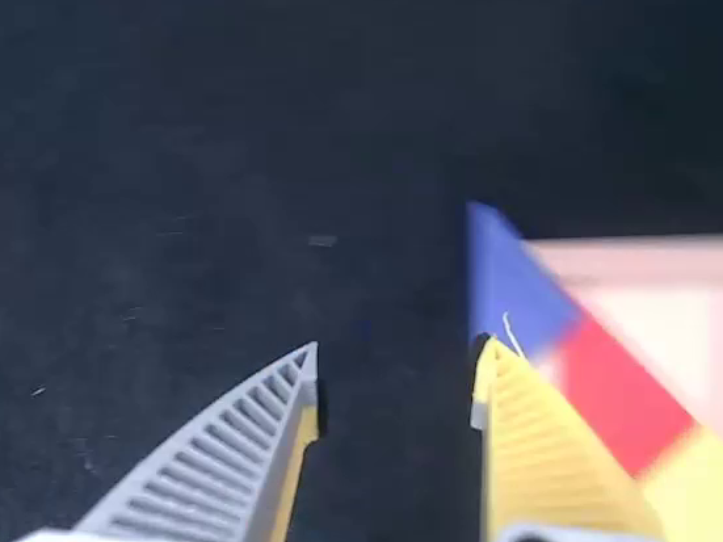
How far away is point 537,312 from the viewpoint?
0.683 feet

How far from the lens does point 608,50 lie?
201mm

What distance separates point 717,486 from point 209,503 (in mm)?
203

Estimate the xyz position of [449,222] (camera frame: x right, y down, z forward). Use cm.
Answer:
(3.1, -1.7, 20.7)

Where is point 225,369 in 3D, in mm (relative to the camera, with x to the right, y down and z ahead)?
(-49, 35, 214)

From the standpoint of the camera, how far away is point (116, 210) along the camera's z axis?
0.683 ft

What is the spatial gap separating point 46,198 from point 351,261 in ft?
0.352

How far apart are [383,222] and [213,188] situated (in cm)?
6.0

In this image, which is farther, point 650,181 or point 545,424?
point 650,181

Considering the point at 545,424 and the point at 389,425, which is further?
the point at 389,425

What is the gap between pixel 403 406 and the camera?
0.214 metres

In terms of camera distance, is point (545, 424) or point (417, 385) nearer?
point (545, 424)

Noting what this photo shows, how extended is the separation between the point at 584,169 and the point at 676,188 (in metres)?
0.033

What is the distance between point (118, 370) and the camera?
21.5 cm

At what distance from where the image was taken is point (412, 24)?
0.658 feet

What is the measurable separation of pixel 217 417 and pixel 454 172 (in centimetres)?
13.2

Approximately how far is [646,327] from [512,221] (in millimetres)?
61

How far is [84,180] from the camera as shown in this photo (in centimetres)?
20.7

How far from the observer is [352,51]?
7.94 inches

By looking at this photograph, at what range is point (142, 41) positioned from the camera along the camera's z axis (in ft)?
0.663

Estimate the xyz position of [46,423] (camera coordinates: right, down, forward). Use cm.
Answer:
(-11.4, 5.5, 21.7)
